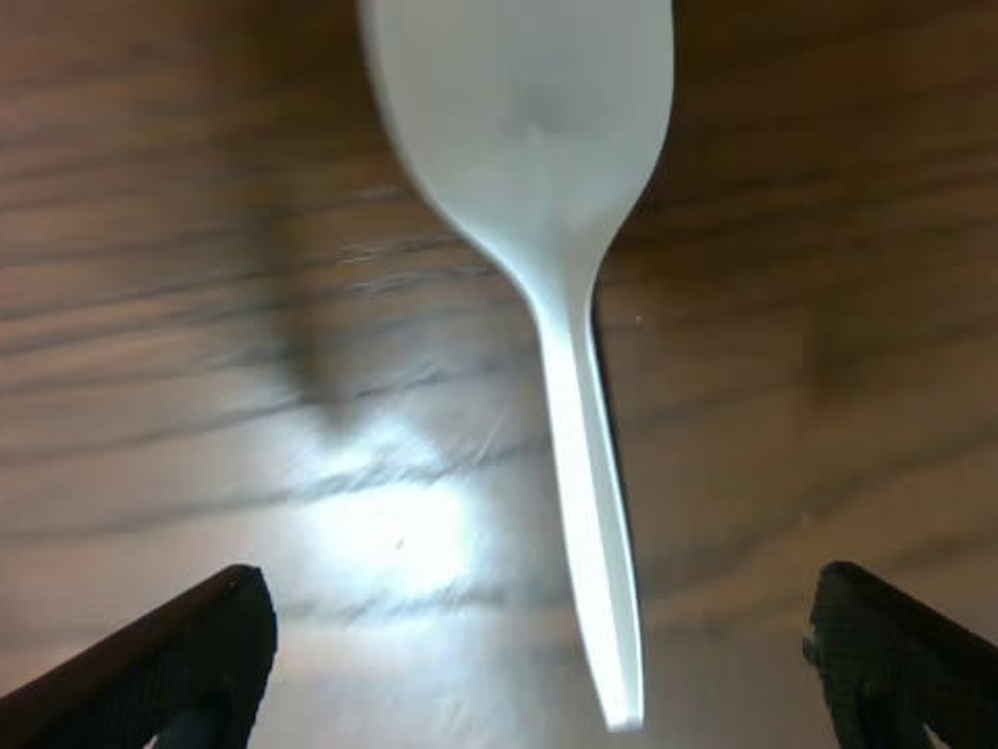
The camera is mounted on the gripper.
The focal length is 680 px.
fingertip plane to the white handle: 31 millimetres.
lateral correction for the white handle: Right.
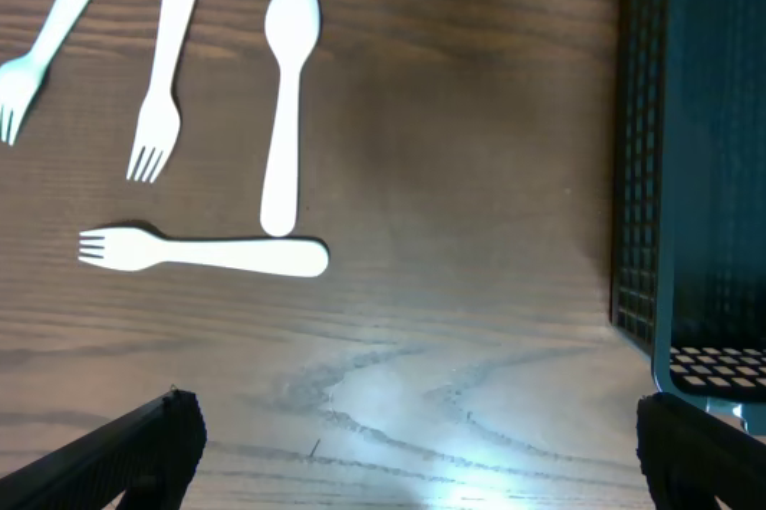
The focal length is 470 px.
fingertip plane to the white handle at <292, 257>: 192 millimetres.
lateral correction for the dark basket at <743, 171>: Right.
